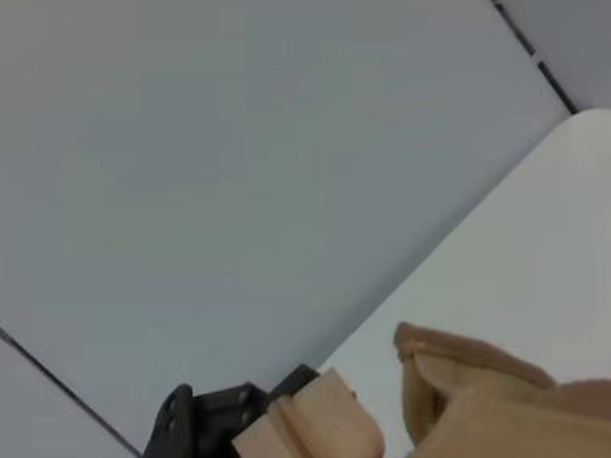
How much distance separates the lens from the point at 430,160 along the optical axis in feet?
2.400

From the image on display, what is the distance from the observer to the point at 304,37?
2.235ft

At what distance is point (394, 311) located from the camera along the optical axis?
2.278 ft

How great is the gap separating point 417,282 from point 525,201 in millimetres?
91

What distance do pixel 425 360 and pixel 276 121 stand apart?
457 millimetres

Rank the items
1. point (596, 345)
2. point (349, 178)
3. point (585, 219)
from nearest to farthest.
point (596, 345) → point (585, 219) → point (349, 178)

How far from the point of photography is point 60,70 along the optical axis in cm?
62.9

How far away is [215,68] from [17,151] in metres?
0.139

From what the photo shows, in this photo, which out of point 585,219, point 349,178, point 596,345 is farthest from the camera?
point 349,178

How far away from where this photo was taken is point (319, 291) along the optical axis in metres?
0.726

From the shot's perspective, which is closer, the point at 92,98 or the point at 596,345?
the point at 596,345

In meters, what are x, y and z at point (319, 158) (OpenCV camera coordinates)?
(0.010, -0.049, 0.704)

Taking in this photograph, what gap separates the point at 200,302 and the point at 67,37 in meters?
0.202

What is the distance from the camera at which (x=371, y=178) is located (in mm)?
720

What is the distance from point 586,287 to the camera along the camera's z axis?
0.576m

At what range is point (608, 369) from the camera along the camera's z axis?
20.38 inches

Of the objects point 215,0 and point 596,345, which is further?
point 215,0

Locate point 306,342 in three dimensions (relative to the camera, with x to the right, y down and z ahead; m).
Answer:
(0.001, 0.083, 0.730)

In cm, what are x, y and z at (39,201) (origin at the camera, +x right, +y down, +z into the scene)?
(-17.2, -1.8, 64.4)

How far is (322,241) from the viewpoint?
0.718 m

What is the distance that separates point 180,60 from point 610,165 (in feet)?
0.930

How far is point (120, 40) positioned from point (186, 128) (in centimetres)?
7.2

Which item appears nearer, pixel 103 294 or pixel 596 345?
pixel 596 345
